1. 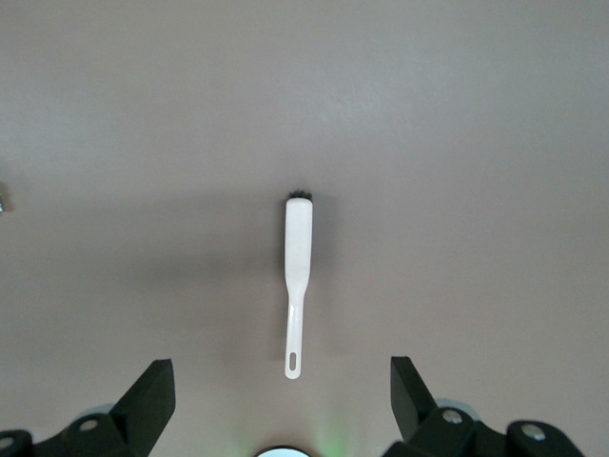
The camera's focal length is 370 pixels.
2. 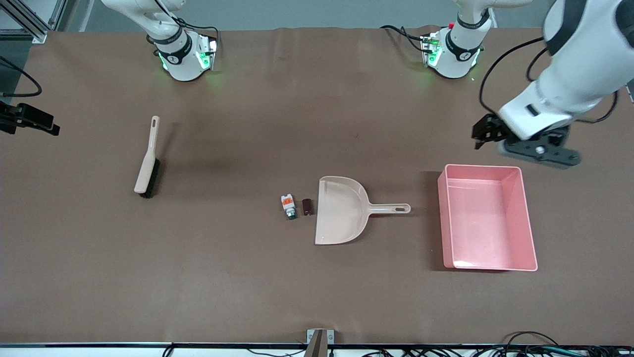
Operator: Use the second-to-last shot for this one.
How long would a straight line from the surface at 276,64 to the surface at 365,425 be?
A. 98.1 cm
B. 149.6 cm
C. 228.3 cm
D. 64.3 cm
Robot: D.
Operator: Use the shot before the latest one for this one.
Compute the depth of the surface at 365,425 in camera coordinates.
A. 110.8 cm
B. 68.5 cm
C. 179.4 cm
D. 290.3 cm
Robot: B.
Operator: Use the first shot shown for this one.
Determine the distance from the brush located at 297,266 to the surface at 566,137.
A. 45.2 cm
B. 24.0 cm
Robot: A.
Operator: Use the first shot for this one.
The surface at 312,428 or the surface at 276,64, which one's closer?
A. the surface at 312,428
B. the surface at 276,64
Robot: B.
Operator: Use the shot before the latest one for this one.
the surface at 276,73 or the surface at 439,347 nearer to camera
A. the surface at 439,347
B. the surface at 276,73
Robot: B.
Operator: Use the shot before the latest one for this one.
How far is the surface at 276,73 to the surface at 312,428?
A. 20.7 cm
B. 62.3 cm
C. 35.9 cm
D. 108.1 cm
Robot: B.
